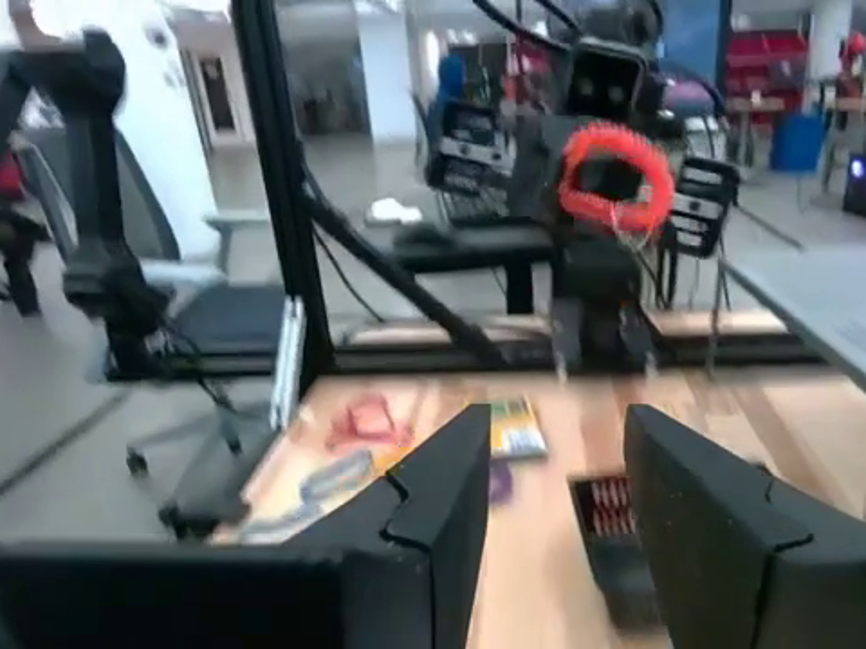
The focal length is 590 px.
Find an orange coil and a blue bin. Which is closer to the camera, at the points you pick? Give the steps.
Orange coil: at (599, 136), depth ≈ 30.3 cm
Blue bin: at (800, 132), depth ≈ 500.8 cm
Comparison: 30.3 < 500.8
Closer to the camera: orange coil
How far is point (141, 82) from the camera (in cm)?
352.4
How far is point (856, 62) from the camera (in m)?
4.691
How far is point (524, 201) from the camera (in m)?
0.331
